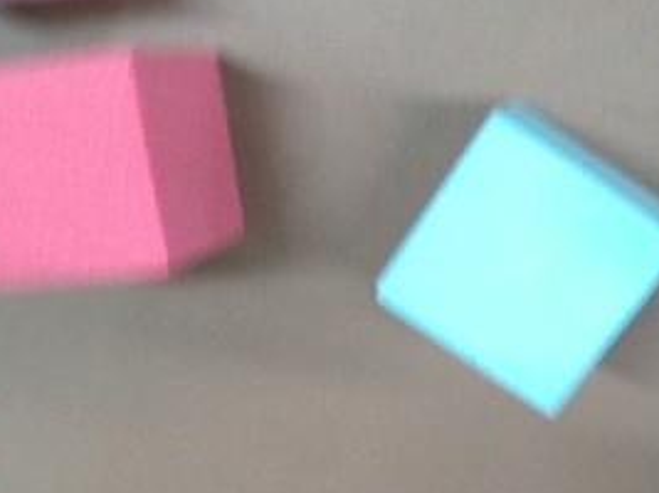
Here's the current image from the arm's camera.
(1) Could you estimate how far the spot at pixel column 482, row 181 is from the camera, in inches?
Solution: 9.6 in
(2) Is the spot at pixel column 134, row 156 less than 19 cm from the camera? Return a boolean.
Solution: false
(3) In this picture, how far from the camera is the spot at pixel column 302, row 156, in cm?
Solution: 31.8 cm
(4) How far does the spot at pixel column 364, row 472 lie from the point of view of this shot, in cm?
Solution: 33.6 cm
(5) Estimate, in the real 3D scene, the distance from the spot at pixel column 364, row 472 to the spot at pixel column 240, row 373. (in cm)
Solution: 5.6 cm
